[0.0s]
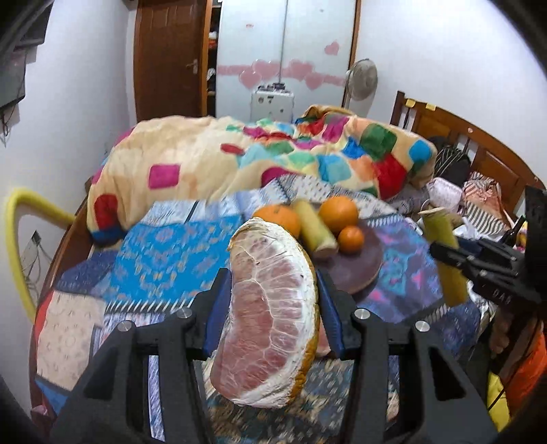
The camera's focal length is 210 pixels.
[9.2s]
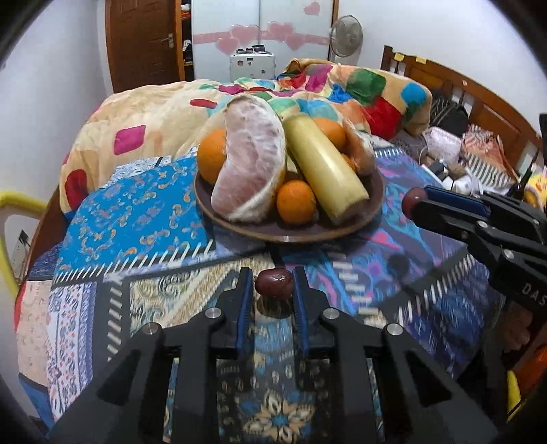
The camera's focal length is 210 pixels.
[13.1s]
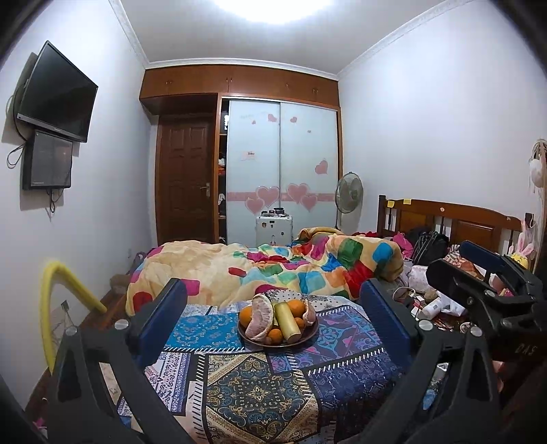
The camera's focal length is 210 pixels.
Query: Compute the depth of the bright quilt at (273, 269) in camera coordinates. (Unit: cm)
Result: roughly 96.9cm
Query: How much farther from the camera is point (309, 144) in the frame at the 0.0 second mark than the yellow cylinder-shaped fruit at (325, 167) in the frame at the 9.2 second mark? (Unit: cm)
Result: 59.5cm
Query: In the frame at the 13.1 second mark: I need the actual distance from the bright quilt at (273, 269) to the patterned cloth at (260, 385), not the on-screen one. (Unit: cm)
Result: roughly 69.1cm
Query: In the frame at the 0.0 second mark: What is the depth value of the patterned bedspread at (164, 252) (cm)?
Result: roughly 27.0cm
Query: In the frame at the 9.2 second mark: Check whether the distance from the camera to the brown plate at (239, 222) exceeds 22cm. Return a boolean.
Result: false
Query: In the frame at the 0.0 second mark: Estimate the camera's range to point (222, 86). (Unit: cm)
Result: roughly 163.9cm
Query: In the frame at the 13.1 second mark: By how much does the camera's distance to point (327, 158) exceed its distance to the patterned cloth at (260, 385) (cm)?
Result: roughly 218.4cm
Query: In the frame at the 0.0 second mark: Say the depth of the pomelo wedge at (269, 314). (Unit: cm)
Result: roughly 9.6cm
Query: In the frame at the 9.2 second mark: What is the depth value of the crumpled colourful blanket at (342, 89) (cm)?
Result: roughly 64.4cm
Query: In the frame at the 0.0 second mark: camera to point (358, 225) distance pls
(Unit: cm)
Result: roughly 31.9cm
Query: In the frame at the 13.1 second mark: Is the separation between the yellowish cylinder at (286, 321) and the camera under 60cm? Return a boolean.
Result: true
